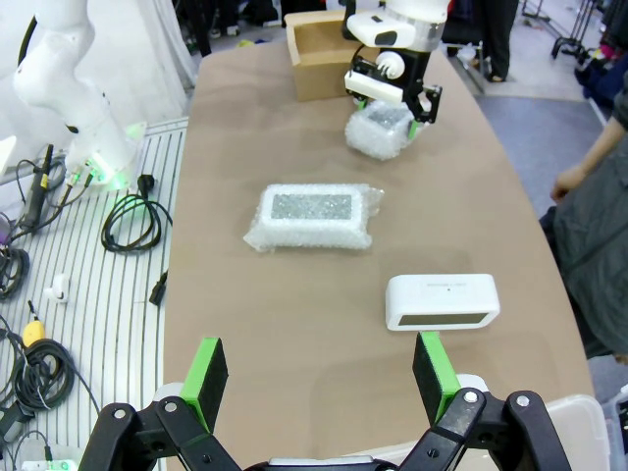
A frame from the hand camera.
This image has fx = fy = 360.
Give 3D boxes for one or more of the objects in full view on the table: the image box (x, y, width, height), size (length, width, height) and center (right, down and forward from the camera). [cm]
white digital clock: [386, 274, 114, 57]; [13.5, 5.2, 7.2]; [15.3, 8.8, 41.8] cm

